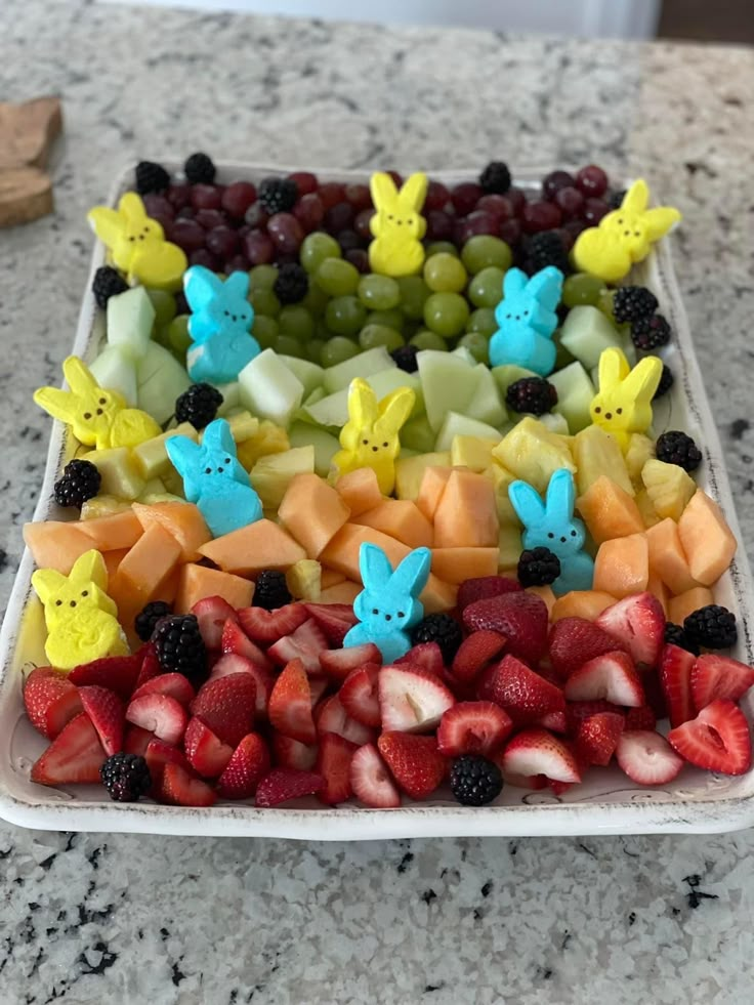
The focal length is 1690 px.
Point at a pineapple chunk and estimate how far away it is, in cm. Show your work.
Location: (667, 488)
Opposite edges: (652, 458), (679, 518)
Apparent span = √((679 − 652)² + (518 − 458)²) = 66 px
Physical span ≈ 3.1 cm
Depth = focal length × physical span / apparent span = 1690 × 3.1 / 66 = 79.4 cm
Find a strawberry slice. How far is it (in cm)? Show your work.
Location: (293, 704)
Opposite edges: (291, 660), (299, 742)
Apparent span = √((299 − 291)² + (742 − 660)²) = 82 px
Physical span ≈ 3.4 cm
Depth = focal length × physical span / apparent span = 1690 × 3.4 / 82 = 70.1 cm
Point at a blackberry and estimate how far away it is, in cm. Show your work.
Location: (180, 646)
Opposite edges: (167, 617), (198, 682)
Apparent span = √((198 − 167)² + (682 − 617)²) = 72 px
Physical span ≈ 3.0 cm
Depth = focal length × physical span / apparent span = 1690 × 3.0 / 72 = 70.4 cm
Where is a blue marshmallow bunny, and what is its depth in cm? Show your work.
Location: (555, 529)
Opposite edges: (527, 482), (582, 589)
Apparent span = √((582 − 527)² + (589 − 482)²) = 120 px
Physical span ≈ 5.5 cm
Depth = focal length × physical span / apparent span = 1690 × 5.5 / 120 = 77.5 cm
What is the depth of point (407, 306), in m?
0.913
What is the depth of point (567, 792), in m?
0.683
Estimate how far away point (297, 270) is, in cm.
90.1
